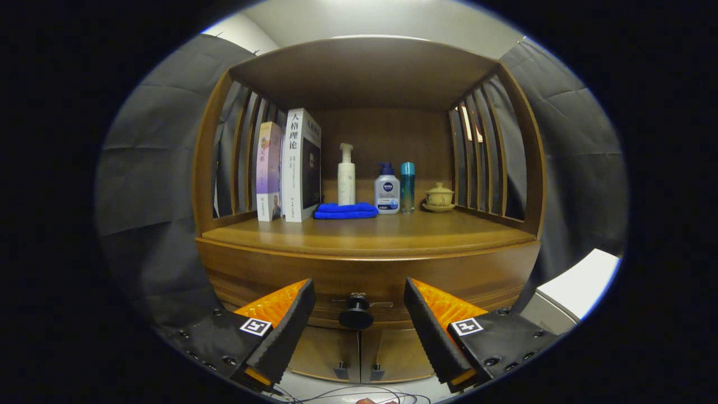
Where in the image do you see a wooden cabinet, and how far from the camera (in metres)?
(364,263), 0.185 metres

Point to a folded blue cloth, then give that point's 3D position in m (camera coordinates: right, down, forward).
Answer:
(345, 211), at (-0.039, 0.004, 0.378)

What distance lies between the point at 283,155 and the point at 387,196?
0.841 feet

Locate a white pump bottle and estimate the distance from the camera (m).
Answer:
(346, 177), 0.424 m

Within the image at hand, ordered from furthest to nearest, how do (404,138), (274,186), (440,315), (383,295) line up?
(404,138), (274,186), (383,295), (440,315)

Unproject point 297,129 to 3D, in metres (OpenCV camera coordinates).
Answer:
(-0.132, -0.181, 0.313)

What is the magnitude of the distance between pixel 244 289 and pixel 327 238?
0.156 metres

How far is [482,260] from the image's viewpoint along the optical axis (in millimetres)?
181

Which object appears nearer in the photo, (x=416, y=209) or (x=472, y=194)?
(x=472, y=194)

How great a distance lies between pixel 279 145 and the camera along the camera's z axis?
341 mm

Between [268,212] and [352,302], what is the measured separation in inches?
10.36

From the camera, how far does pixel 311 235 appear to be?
9.80 inches

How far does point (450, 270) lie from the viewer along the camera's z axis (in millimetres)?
183

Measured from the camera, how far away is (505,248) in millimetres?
183

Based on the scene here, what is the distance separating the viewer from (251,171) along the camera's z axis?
350 millimetres

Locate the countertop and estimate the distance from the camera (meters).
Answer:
[392, 233], 0.265 meters

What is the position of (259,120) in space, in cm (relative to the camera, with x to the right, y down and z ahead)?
(-25.8, -25.3, 35.0)

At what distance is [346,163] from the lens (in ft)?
1.396

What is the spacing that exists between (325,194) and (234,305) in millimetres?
404

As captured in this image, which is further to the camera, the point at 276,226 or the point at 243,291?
the point at 276,226

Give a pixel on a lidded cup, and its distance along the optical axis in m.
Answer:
(439,196), 0.424 m

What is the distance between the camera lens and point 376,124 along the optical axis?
50.1 cm

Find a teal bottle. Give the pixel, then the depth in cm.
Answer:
(408, 186), 43.0 cm
